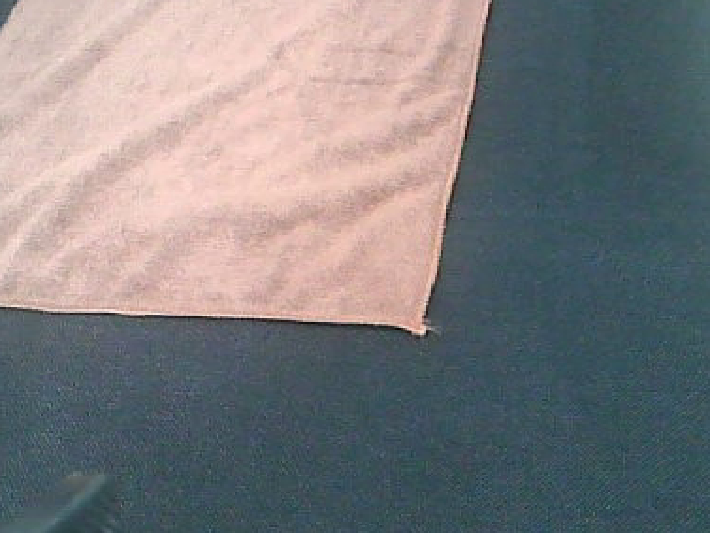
Which one's further back, point (628, 161) or point (394, 403)? -> point (628, 161)
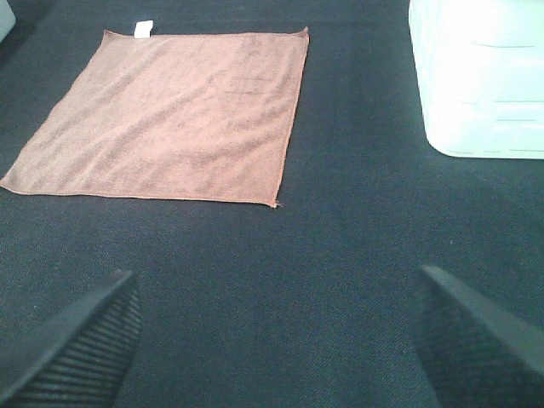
Which one's further back, point (113, 356) or point (135, 100)? -> point (135, 100)
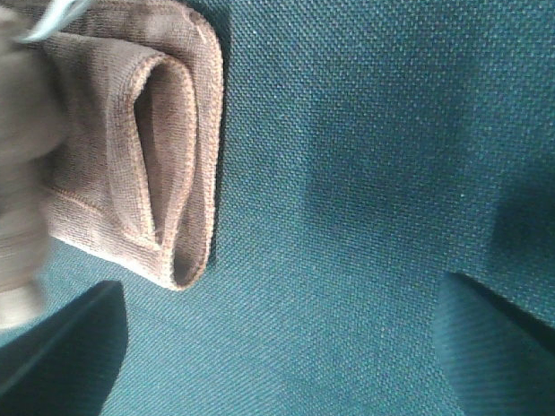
Which one's further back, point (70, 255) or point (279, 251)? -> point (70, 255)
